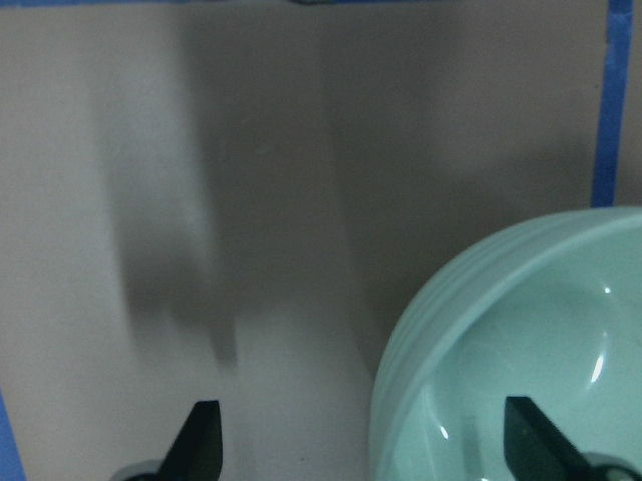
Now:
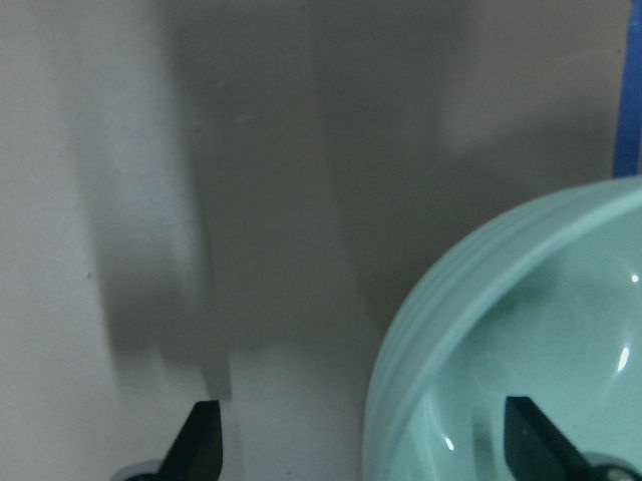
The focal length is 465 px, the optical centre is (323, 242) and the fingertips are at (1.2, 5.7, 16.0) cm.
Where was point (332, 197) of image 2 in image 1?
[339, 212]
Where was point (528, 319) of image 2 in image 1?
[516, 323]
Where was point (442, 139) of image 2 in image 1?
[439, 165]
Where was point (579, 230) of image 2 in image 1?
[565, 250]
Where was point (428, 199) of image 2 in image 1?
[427, 217]
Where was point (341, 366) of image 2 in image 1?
[346, 361]
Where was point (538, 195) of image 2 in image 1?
[529, 218]
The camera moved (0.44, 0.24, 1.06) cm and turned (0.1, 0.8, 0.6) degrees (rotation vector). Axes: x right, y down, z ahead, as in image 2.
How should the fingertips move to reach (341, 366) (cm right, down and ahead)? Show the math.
Same point in image 1: (346, 361)
Lens distortion: small
With the camera's turn undone = (346, 361) rotated by (-0.1, -0.8, -0.6) degrees = (341, 362)
Disparity in y = 362 - 366 = -4 px, too small to triangulate
Estimated depth ≈ 16.3 cm
Right of the camera = (x - centre x) * depth / focal length = (341 - 323) * 16.3 / 465 = 0.6 cm
Down from the camera = (y - centre y) * depth / focal length = (366 - 242) * 16.3 / 465 = 4.3 cm
Offset = (right, down, depth) - fingertips = (0.6, 4.3, 16.3) - (1.2, 5.7, 16.0) = (-0.6, -1.4, 0.3) cm
Between the fingers? maybe
